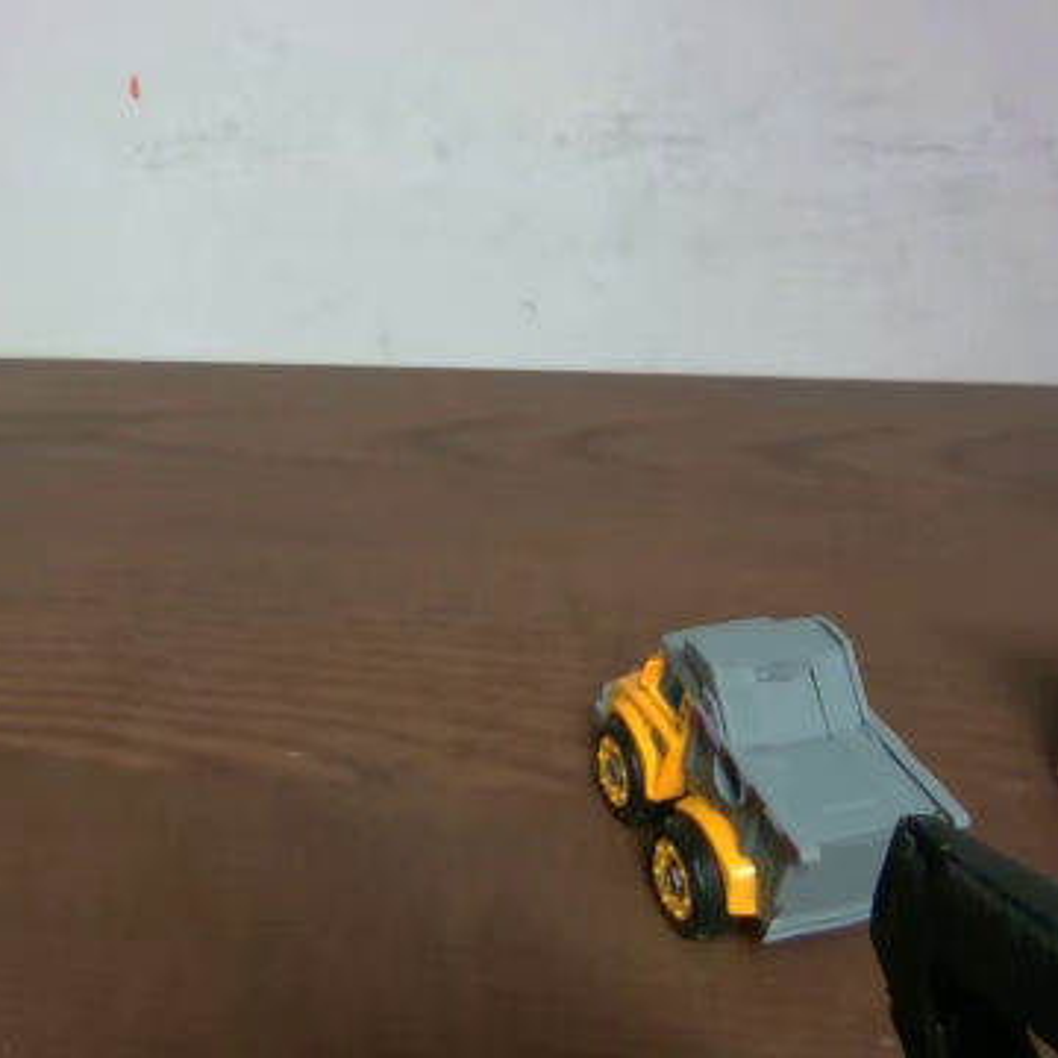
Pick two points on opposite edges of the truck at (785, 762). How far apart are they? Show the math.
Actual span: about 7.6 cm
Opposite edges: (648, 856), (867, 708)
Apparent span = sqrt((867 - 648)^2 + (856 - 708)^2) = 264 px
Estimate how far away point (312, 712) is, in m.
0.35
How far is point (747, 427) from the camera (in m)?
0.54
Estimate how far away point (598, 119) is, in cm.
53.0
